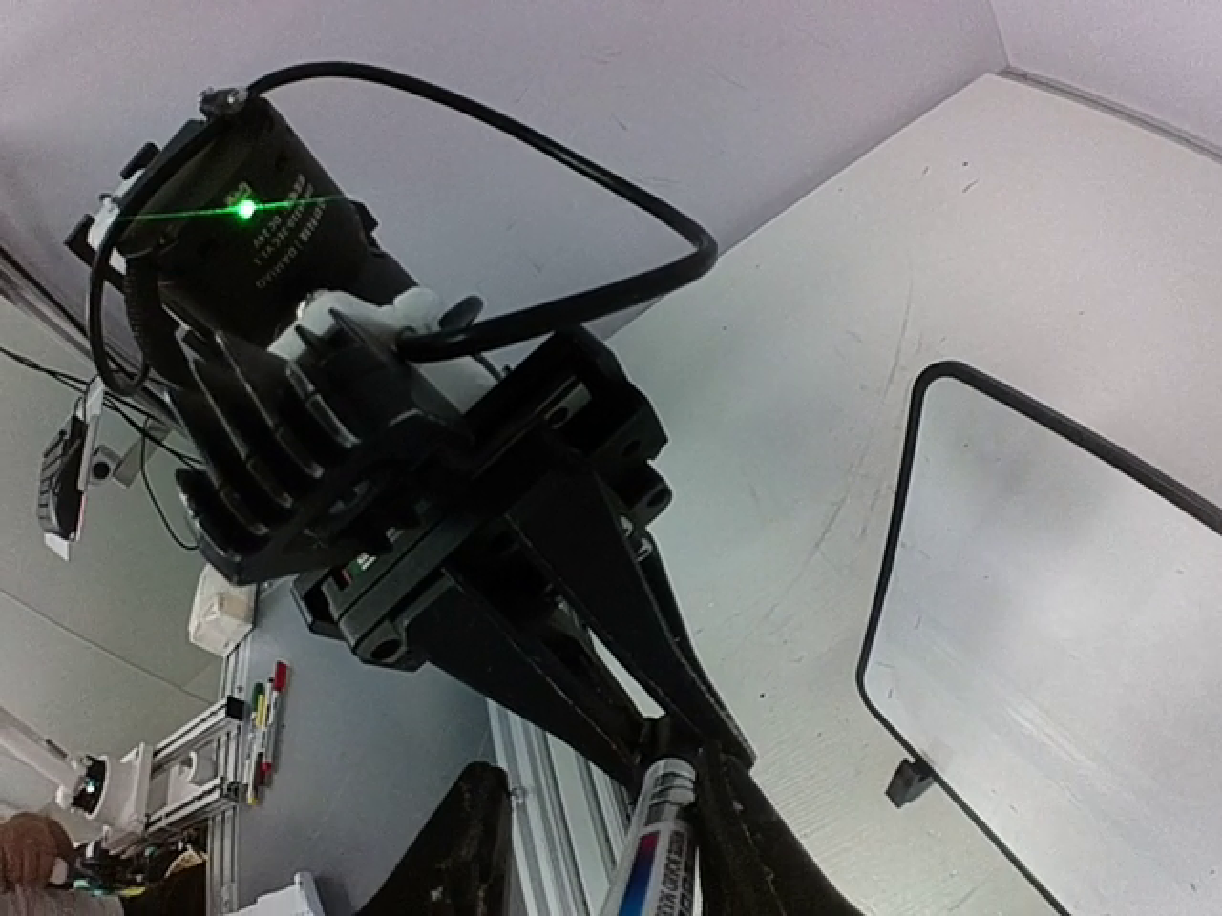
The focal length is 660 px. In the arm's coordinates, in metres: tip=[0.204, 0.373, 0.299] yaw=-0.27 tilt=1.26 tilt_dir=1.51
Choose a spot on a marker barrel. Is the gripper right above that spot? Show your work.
Marker barrel: at (650, 859)
Spot straight below the gripper: (905, 871)
Offset right in the picture: about 0.014 m, after correcting for the viewing angle (in raw pixels, the point is left of the landing spot)
Offset up in the picture: about -0.015 m
Picture right, in the arm's axes = (cos(yaw), sin(yaw)) = (cos(-0.27), sin(-0.27)) = (0.964, -0.267)
Picture up, in the arm's axes = (-sin(yaw), cos(yaw)) = (0.267, 0.964)
Move = offset right * picture right + offset up * picture up = 0.014 * (0.964, -0.267) + (-0.015) * (0.267, 0.964) = (0.009, -0.018) m
Goal = tip + move = (0.204, 0.373) + (0.009, -0.018) = (0.213, 0.355) m
Length of the move = sqrt(0.009^2 + (-0.018)^2) = 0.02012 m
Lined up (within 0.02 m)? 0.02012 >= 0.02, so no
